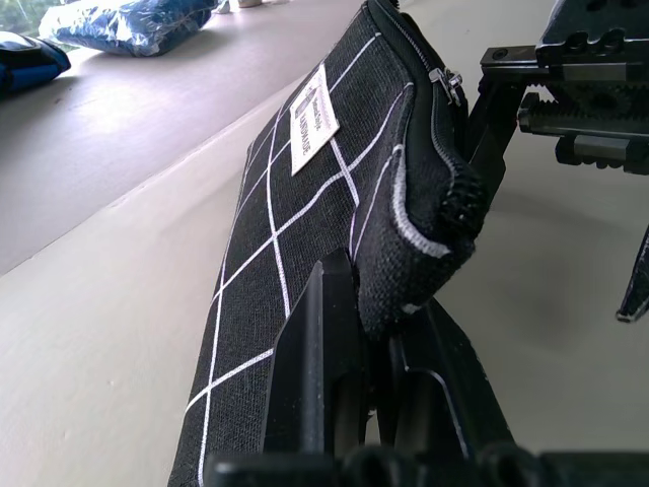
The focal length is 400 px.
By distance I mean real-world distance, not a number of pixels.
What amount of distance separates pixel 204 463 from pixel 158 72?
41.8 cm

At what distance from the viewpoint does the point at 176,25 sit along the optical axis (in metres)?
0.461

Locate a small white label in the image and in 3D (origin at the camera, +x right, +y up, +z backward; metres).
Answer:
(312,121), at (-0.005, 0.048, -0.154)

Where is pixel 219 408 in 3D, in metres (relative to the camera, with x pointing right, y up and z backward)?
(-0.031, -0.048, -0.115)

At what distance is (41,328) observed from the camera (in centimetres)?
18.2

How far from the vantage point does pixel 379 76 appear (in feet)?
0.408

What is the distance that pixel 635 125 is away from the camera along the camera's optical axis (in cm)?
12.5

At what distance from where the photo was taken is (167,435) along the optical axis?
0.140m

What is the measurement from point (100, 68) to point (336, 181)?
1.475 ft

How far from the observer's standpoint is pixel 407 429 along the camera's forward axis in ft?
0.208

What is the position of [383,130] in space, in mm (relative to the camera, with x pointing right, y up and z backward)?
(16, 31, -110)

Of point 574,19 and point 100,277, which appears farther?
point 100,277

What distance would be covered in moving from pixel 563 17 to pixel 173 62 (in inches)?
16.38

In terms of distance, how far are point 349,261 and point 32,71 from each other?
1.527 ft

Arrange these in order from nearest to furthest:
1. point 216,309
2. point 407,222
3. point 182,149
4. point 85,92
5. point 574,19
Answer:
1. point 407,222
2. point 574,19
3. point 216,309
4. point 182,149
5. point 85,92

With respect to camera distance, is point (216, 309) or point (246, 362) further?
point (216, 309)

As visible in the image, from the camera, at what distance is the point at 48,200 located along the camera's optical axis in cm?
26.1

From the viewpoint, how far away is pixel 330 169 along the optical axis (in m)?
0.131
